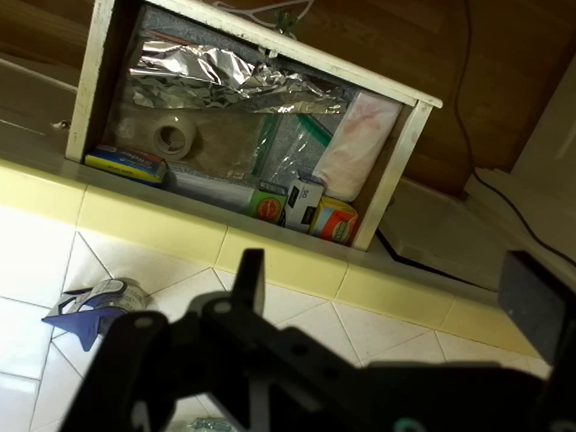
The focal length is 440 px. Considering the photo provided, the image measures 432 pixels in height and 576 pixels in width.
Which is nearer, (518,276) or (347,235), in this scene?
(518,276)

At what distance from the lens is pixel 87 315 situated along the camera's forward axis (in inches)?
18.18

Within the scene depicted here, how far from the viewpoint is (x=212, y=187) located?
687 mm

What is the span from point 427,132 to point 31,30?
3.649 feet

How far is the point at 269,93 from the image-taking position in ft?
1.981

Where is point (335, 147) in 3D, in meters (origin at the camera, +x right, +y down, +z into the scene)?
(0.073, -0.104, 0.667)

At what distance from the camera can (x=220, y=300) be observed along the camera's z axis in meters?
0.118

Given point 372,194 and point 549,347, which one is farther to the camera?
point 372,194

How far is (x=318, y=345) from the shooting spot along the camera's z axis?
0.308 feet

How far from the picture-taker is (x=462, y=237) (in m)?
0.895

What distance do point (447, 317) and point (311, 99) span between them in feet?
1.152

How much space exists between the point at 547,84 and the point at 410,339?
3.619 ft

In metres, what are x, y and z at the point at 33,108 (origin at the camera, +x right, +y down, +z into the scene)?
(-0.398, -0.168, 0.700)

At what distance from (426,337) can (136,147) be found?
493 mm

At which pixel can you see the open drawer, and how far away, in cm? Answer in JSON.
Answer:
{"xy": [395, 173], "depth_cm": 62.9}

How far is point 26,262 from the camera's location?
1.621ft

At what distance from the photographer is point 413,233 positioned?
75.9 cm

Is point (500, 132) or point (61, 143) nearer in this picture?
point (61, 143)
